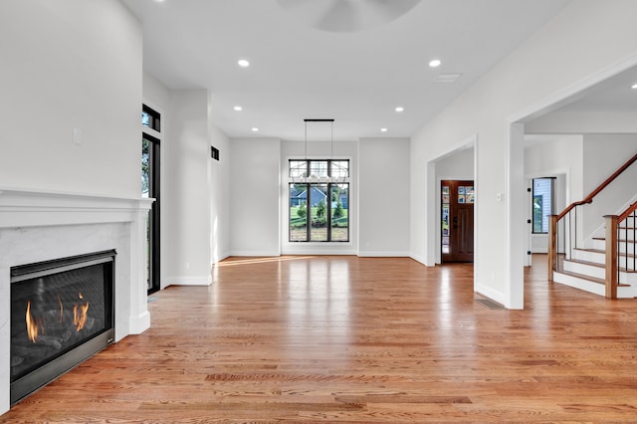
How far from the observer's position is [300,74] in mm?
4691

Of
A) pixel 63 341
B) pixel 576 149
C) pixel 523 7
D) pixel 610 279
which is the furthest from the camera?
pixel 576 149

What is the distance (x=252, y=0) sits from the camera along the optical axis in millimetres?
3080

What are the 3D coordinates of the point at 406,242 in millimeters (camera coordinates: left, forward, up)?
(-2361, 8766, -814)

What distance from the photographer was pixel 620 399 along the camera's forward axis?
2098 mm

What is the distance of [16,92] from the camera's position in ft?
6.59

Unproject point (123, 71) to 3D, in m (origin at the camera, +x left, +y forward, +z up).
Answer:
(1.86, 3.12, 1.34)

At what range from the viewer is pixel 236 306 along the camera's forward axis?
4180 millimetres

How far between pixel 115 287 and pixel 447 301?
391 cm

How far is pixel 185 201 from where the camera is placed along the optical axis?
17.5 feet

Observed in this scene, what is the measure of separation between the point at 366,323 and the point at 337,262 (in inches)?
174

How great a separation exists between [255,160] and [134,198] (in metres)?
5.86

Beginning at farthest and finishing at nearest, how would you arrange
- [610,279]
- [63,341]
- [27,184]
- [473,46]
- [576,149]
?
[576,149] → [610,279] → [473,46] → [63,341] → [27,184]

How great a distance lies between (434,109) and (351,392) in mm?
5625

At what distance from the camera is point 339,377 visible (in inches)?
92.7

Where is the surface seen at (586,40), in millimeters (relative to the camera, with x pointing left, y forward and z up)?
(-2340, 2854, 1498)

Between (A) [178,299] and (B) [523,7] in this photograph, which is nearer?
(B) [523,7]

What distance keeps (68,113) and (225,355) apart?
7.29 ft

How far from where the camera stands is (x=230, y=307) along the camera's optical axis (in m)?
4.13

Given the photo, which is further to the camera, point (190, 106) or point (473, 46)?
point (190, 106)

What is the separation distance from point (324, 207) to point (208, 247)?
452 centimetres

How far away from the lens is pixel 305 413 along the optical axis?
1.94m

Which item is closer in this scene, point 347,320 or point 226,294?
point 347,320
